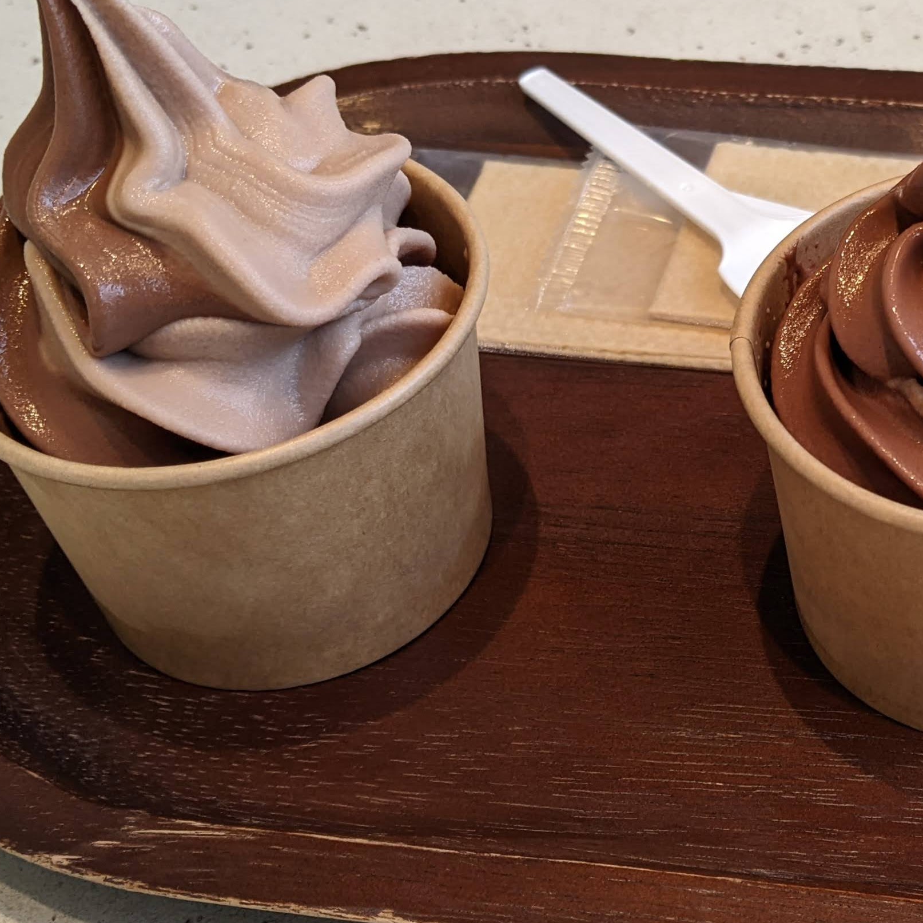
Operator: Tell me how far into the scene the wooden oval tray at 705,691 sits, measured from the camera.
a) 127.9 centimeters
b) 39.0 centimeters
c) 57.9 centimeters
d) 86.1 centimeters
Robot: b
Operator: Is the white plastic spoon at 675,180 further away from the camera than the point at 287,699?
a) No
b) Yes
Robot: b
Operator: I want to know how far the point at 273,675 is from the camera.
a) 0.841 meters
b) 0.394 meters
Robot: b
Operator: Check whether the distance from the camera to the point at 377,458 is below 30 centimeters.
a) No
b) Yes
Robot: a
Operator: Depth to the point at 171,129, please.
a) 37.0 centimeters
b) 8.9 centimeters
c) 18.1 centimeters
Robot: a
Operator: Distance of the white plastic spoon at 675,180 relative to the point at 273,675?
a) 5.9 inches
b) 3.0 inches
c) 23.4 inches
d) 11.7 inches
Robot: a
